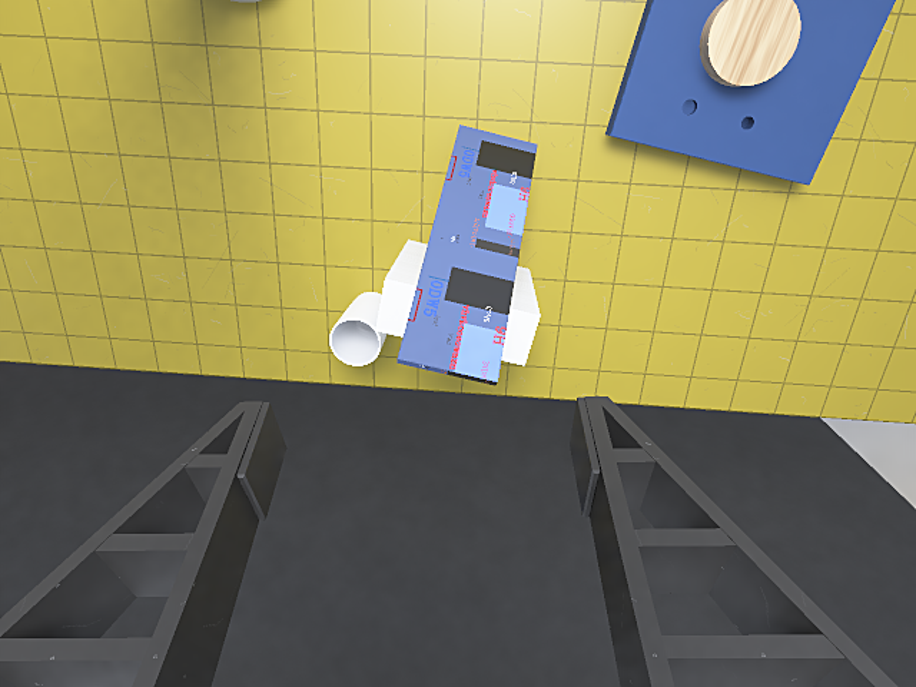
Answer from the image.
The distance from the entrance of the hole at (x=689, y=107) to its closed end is 4 mm.
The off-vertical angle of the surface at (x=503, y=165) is 39 deg.
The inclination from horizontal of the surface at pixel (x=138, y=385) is 90 deg.
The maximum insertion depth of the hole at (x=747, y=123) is 8 mm.
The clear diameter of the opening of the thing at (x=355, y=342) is 30 mm.
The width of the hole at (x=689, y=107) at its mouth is 8 mm.
